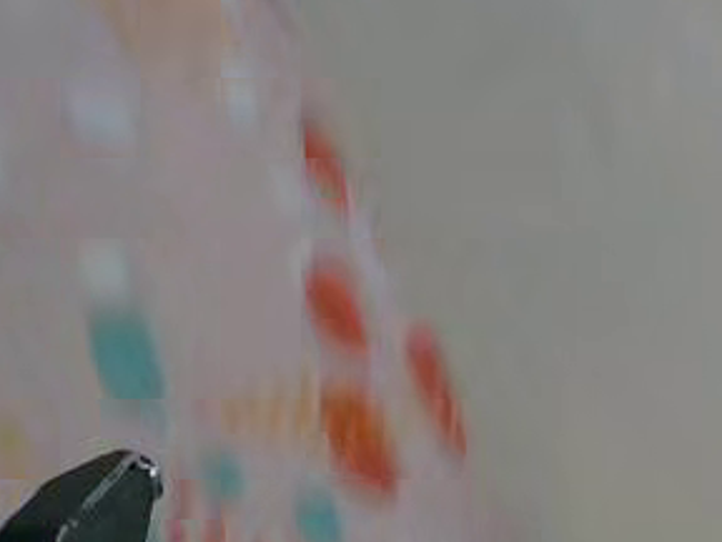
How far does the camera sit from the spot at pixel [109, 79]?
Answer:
312 mm.
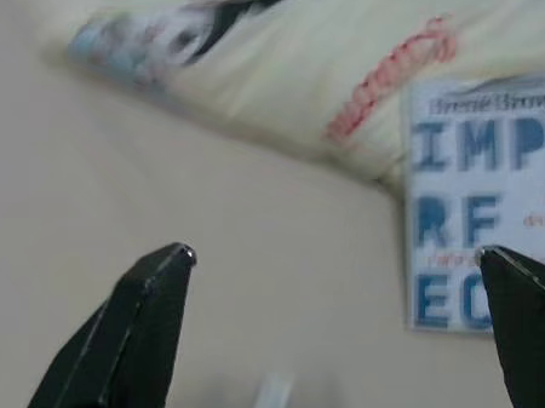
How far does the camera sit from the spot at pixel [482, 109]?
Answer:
410 mm.
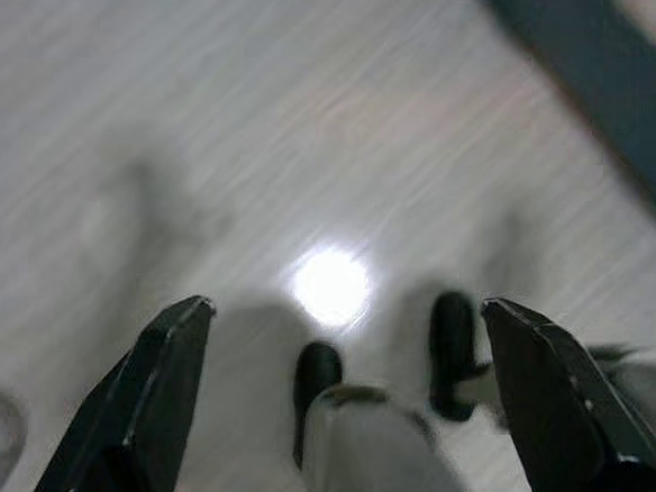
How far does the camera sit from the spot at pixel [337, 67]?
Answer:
649 mm.
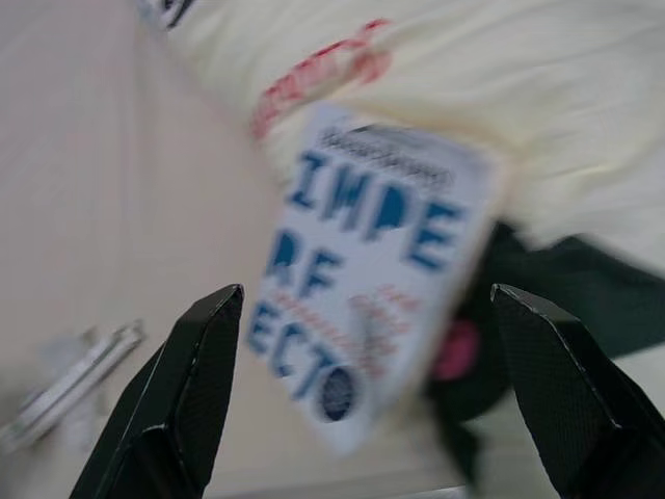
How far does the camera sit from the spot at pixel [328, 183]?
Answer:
272 mm.
